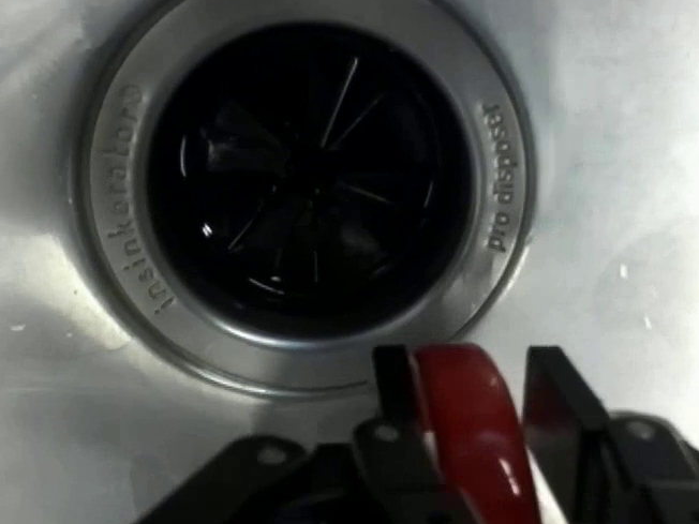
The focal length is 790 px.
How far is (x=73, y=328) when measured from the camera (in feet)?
0.725

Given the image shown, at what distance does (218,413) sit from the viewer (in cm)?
23.2

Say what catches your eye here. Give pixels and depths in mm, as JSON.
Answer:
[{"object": "round drain", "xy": [310, 178], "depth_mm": 222}]

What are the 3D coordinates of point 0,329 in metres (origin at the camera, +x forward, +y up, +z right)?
(0.218, -0.019, -0.098)

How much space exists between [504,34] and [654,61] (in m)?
0.039

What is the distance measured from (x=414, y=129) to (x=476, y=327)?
0.059 metres

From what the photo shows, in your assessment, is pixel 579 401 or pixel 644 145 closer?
pixel 579 401

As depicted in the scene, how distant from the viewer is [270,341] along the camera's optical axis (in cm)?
22.1

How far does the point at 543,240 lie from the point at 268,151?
79mm

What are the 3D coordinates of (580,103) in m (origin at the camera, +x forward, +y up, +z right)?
(0.205, 0.040, 0.059)

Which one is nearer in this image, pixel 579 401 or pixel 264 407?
pixel 579 401

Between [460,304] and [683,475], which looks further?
[460,304]

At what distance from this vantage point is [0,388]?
0.224 m

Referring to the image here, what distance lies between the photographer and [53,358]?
0.223m

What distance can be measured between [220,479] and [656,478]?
62mm

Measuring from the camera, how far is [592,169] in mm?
211

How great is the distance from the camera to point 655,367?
23.1cm

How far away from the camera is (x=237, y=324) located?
0.723 feet
